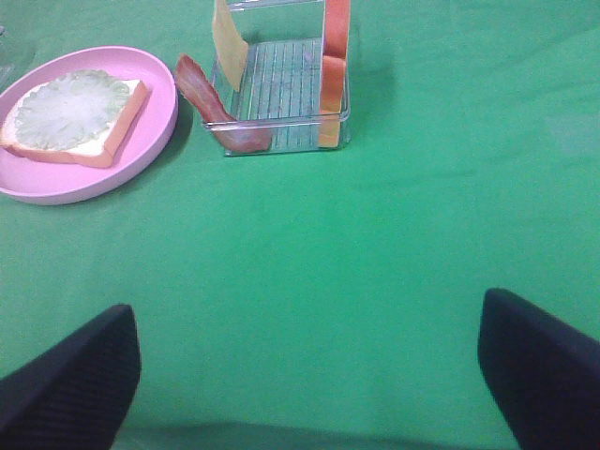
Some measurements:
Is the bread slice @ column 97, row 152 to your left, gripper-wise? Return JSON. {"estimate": true}
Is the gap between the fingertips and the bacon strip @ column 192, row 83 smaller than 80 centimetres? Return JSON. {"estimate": true}
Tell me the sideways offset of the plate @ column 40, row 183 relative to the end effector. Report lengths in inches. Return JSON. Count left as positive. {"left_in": 9.3}
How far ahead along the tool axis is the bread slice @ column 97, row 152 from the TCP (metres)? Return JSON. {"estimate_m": 0.327}
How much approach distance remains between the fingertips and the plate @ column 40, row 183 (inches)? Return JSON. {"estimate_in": 12.9}
